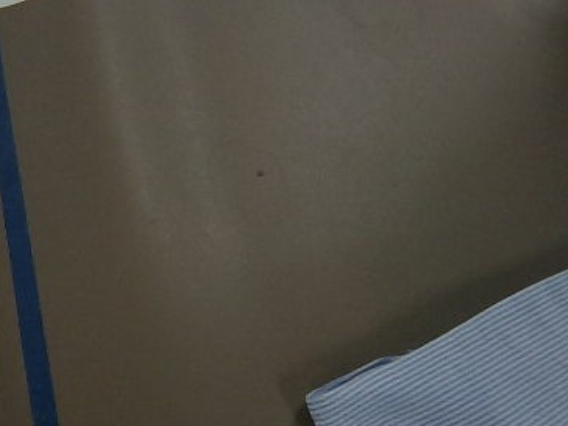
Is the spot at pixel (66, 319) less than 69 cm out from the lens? yes
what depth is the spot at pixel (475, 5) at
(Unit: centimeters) 44.3 cm
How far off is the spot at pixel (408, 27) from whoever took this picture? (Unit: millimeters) 426 mm
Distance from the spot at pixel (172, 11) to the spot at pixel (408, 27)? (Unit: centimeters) 13.6 cm
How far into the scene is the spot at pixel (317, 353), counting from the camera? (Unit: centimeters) 33.4 cm
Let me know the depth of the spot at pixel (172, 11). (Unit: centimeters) 39.5 cm
